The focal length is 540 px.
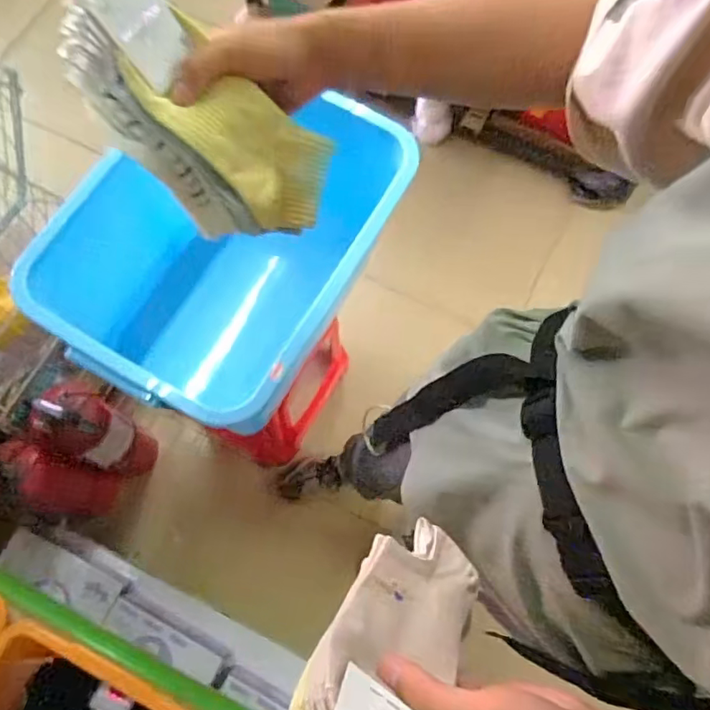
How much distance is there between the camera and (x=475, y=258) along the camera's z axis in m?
1.506

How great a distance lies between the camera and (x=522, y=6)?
1.328ft

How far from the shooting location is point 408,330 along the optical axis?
1557mm

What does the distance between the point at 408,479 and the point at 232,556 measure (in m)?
1.343

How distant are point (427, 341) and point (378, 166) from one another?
1.828 ft

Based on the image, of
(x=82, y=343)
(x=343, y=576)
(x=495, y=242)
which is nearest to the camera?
(x=82, y=343)

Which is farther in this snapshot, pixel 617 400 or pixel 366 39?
pixel 366 39

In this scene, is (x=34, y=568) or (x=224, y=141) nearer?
(x=224, y=141)

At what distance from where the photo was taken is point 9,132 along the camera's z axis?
2.333ft

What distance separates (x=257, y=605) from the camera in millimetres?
1670

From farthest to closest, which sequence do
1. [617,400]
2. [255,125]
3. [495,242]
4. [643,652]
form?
[495,242]
[255,125]
[643,652]
[617,400]

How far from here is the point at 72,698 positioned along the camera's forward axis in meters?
0.650

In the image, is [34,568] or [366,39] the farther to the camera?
[34,568]

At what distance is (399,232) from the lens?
4.781ft

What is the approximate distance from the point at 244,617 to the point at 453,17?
170.6 cm

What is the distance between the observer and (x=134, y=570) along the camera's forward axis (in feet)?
3.651

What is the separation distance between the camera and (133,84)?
0.383 meters

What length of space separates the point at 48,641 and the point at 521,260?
4.449 ft

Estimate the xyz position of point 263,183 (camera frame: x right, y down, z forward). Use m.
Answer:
(-0.074, -0.137, 0.431)

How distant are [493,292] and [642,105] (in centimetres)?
126.5

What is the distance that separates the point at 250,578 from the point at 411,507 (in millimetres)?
1369

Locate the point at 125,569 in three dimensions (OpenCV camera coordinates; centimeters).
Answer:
(-49.1, 45.9, 109.4)

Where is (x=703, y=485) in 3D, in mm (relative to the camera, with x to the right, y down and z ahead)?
(168, 64, 271)
